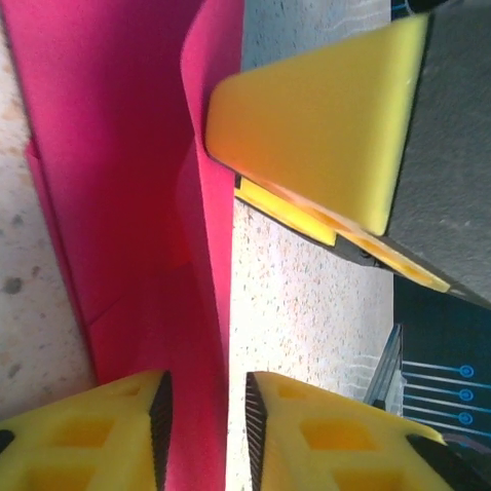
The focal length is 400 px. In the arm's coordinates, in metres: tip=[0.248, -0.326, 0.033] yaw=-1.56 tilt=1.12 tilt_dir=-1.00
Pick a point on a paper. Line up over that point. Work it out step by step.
Paper: at (119, 74)
Where the gripper would land: (144, 377)
Offset right in the picture: about -0.011 m
Offset up in the picture: about 0.074 m
Picture right, in the arm's axes = (cos(yaw), sin(yaw)) = (cos(-1.56), sin(-1.56)) = (0.011, -1.000)
Picture up, in the arm's axes = (-sin(yaw), cos(yaw)) = (1.000, 0.011)
Move = offset right * picture right + offset up * picture up = -0.011 * (0.011, -1.000) + 0.074 * (1.000, 0.011) = (0.074, 0.012) m
Goal = tip + move = (0.248, -0.326) + (0.074, 0.012) = (0.322, -0.314) m
Length of the move = sqrt(0.074^2 + 0.012^2) = 0.075 m
Lined up before moving (within 0.02 m)? 0.075 >= 0.02, so no
